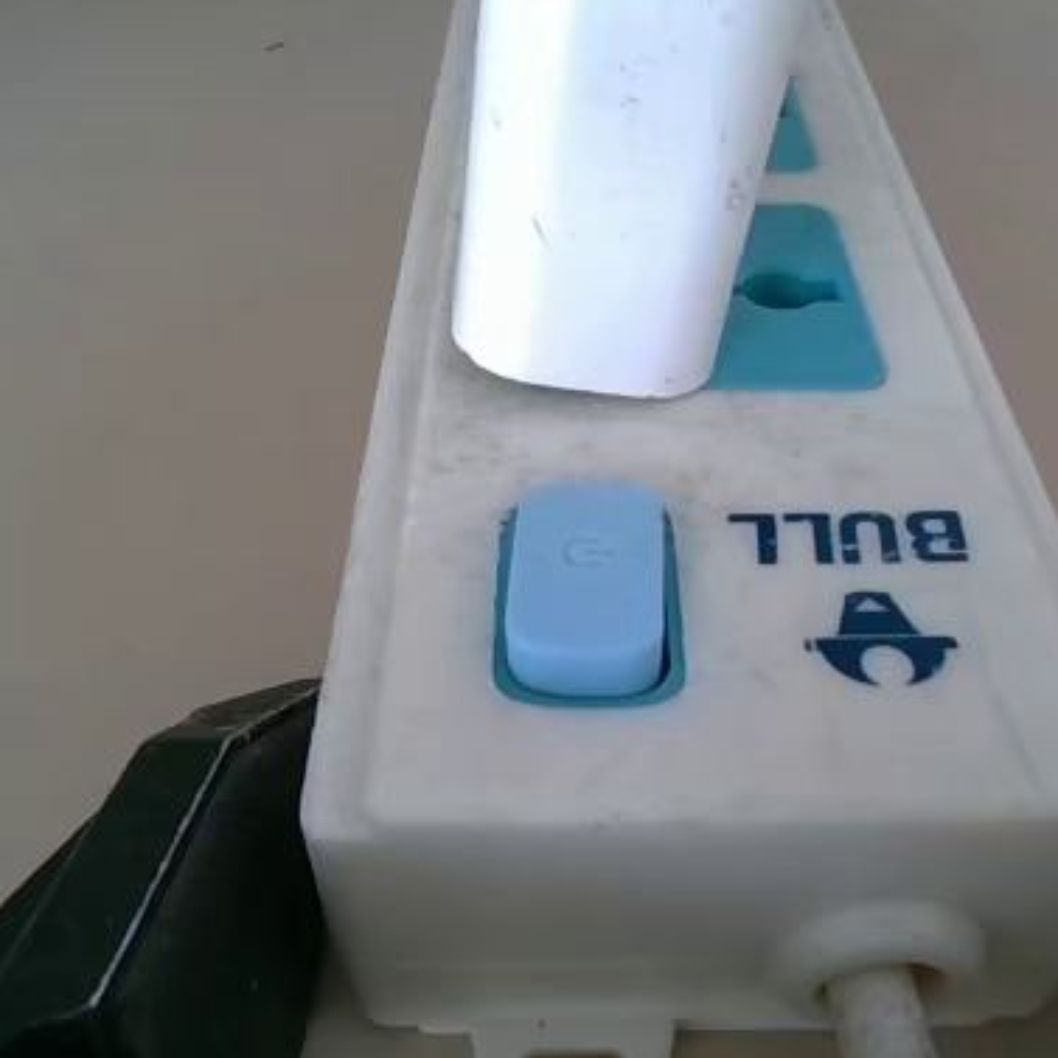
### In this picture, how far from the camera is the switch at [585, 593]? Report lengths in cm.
7.7 cm.

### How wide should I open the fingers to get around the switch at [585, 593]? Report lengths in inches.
0.4 in.

